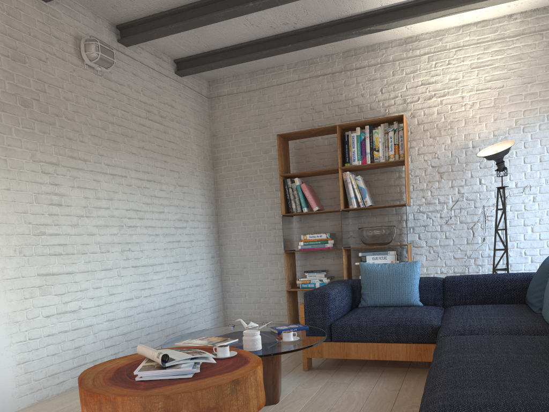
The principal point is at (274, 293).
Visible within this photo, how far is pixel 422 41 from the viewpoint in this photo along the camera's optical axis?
15.5 ft

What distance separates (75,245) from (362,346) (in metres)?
2.36

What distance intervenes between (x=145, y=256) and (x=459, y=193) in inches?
127

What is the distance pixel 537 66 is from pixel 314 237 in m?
2.64

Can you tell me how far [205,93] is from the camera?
5596mm

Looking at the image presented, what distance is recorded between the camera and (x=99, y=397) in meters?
1.91

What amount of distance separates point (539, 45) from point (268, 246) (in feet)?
10.9

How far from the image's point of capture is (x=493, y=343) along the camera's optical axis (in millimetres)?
2440

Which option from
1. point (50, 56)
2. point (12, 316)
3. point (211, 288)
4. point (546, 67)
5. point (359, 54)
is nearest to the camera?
point (12, 316)

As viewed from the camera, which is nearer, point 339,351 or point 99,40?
point 339,351

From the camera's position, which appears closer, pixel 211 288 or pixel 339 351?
pixel 339 351

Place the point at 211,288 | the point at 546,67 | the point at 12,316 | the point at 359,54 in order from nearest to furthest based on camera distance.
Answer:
the point at 12,316, the point at 546,67, the point at 359,54, the point at 211,288

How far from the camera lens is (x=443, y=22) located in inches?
178

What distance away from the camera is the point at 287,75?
5298 millimetres

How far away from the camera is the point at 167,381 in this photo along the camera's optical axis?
2.04 meters

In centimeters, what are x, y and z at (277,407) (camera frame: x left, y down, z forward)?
(-2, 71, 291)

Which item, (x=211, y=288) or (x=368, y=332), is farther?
(x=211, y=288)

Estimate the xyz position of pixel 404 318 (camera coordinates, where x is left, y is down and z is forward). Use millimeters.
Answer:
(-961, 186, 3454)

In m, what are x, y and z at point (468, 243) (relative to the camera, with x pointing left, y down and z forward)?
(-1.99, -0.51, 4.80)

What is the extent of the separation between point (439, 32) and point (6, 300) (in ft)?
15.1

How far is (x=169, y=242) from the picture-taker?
191 inches

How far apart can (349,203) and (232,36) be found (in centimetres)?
198

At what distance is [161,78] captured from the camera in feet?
15.7
